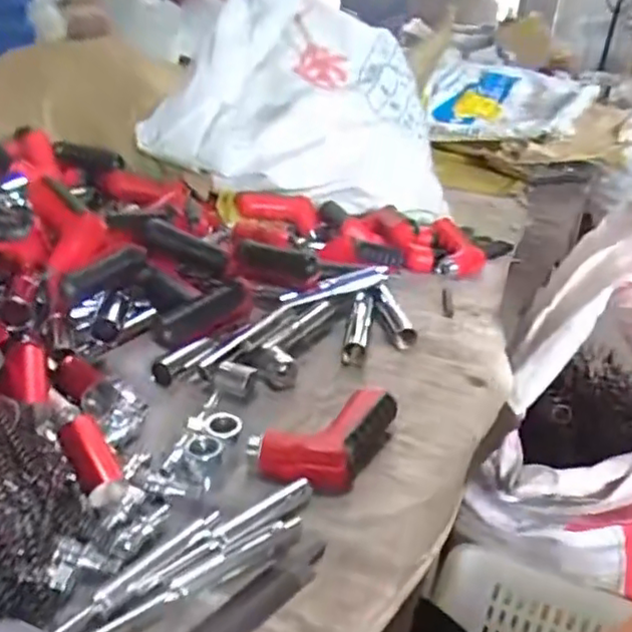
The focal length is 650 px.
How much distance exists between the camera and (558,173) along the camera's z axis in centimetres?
150.2

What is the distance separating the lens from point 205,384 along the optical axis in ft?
2.080

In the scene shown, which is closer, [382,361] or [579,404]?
[382,361]

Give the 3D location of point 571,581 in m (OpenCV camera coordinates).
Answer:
(0.325, 0.338, 0.818)

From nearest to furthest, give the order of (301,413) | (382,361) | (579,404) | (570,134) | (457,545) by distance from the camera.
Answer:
(301,413), (382,361), (457,545), (579,404), (570,134)

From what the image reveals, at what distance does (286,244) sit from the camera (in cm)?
82.5

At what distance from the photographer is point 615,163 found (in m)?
1.828

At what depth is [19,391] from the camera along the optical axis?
50.3cm

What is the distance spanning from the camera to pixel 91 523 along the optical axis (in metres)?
0.438

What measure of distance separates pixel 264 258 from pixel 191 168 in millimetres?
369

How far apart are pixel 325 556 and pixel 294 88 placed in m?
0.985

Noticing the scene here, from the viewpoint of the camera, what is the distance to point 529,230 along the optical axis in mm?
1217

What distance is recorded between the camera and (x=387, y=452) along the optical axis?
1.819 feet

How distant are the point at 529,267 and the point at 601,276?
8.47 inches

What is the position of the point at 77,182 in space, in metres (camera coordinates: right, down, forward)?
(-0.380, -0.214, 1.059)

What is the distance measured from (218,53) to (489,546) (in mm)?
1040

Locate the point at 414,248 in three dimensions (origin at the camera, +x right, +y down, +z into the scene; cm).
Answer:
(14.6, -10.0, 96.6)

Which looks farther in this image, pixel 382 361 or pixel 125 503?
pixel 382 361

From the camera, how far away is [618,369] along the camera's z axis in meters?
1.037

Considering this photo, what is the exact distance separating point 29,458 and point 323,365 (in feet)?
1.054

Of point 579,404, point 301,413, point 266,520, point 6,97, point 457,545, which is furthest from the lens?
point 6,97

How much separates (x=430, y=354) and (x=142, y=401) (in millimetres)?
312

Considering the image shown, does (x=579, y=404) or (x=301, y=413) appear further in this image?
(x=579, y=404)
